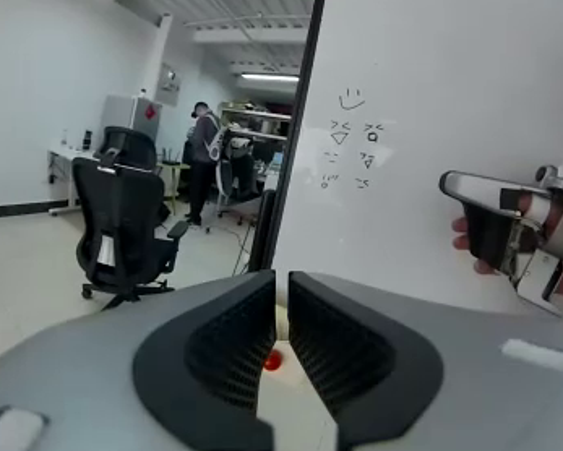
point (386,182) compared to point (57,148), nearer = point (386,182)
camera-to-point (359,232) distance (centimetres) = 39.7
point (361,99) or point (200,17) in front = point (361,99)
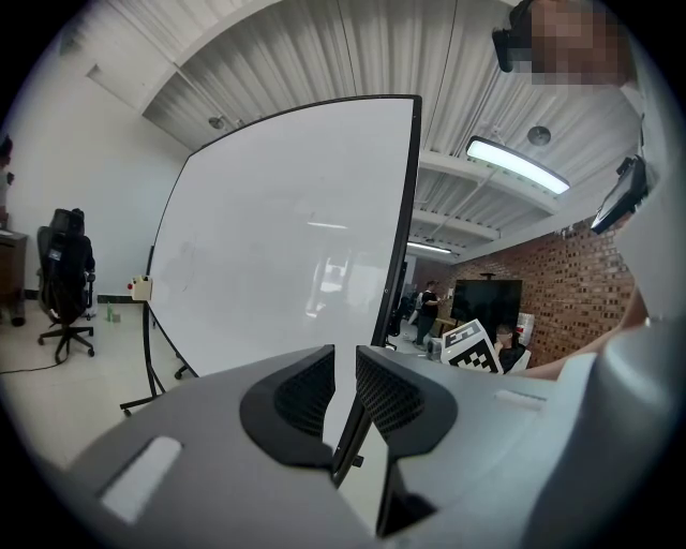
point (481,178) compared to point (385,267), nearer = point (385,267)
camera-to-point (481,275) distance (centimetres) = 215.1
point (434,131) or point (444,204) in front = point (434,131)
